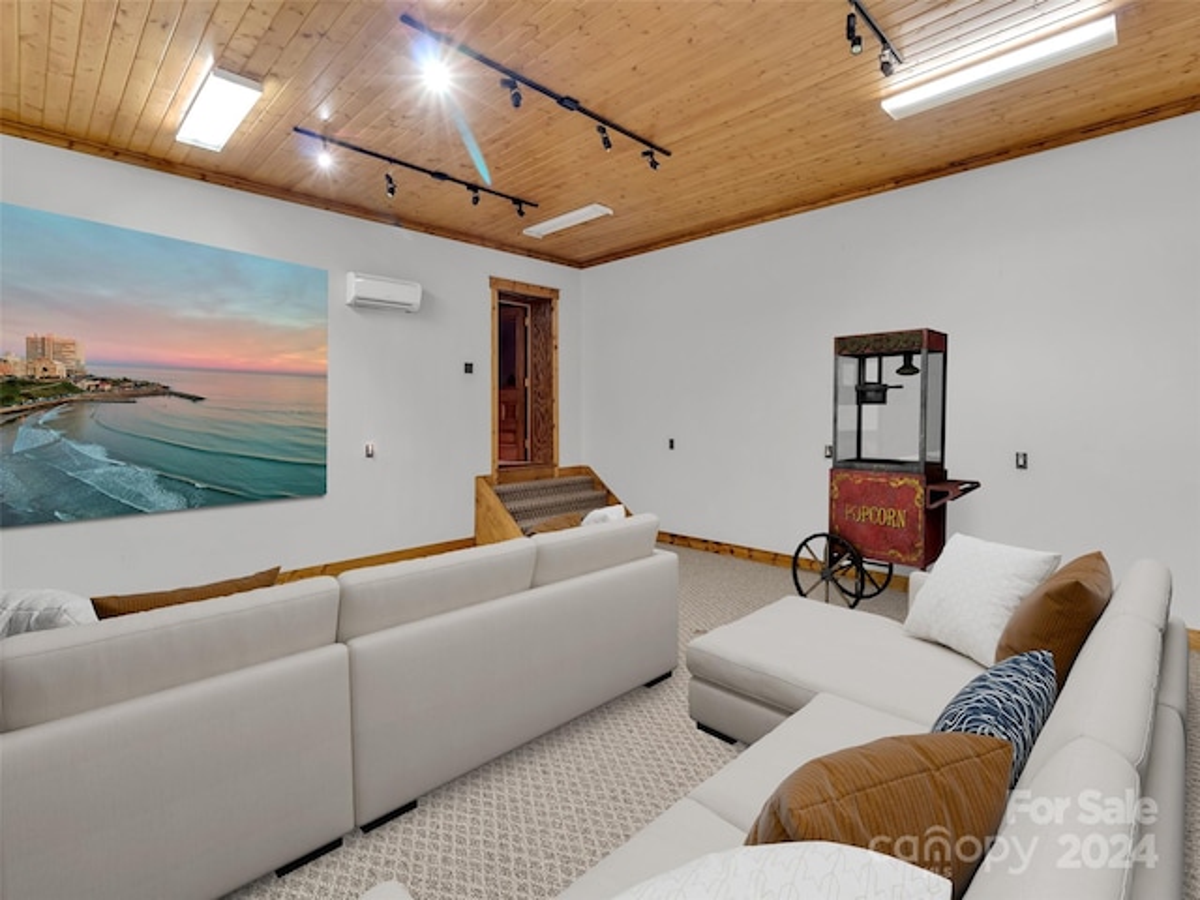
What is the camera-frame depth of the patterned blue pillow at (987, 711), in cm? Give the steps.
Edges: (932, 732), (1052, 656)
Real size across the view ≈ 27.6 cm
Size in the image = sqrt((1052 - 932)^2 + (732 - 656)^2) = 142 px
Focal length ≈ 590 px
Depth = focal length * real size / size in the image = 590 * 27.6 / 142 = 114.7 cm
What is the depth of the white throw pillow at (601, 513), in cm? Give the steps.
Edges: (581, 521), (627, 511)
Real size across the view ≈ 25.6 cm
Size in the image = sqrt((627 - 581)^2 + (521 - 511)^2) = 47 px
Depth = focal length * real size / size in the image = 590 * 25.6 / 47 = 321.4 cm
